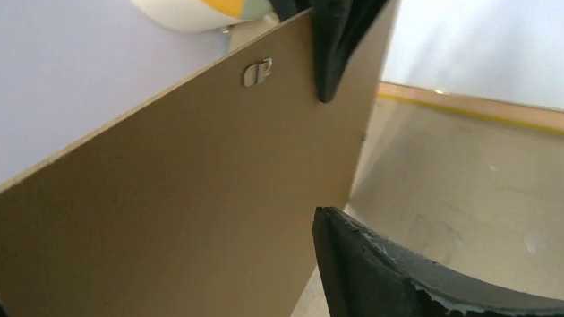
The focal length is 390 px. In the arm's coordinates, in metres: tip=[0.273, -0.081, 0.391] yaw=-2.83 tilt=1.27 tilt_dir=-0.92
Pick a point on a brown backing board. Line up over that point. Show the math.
Brown backing board: pixel (141, 243)
Going straight down, the gripper lands at: (215, 218)
Error right in the image ~ 0.010 m, ignoring height (the point only appears left of the landing spot because of the viewpoint)
Error up in the image ~ -0.012 m
Image right, in the arm's axes = (cos(yaw), sin(yaw)) = (cos(-2.83), sin(-2.83)) = (-0.952, -0.307)
Image up, in the arm's axes = (-sin(yaw), cos(yaw)) = (0.307, -0.952)
Move = error right * image right + error up * image up = 0.010 * (-0.952, -0.307) + (-0.012) * (0.307, -0.952) = (-0.013, 0.008) m
Target = tip + move = (0.273, -0.081) + (-0.013, 0.008) = (0.260, -0.073) m
Length of the move = sqrt((-0.013)**2 + 0.008**2) = 0.015 m
Lined up to begin with (within 0.02 m)? 0.015 < 0.02, so yes
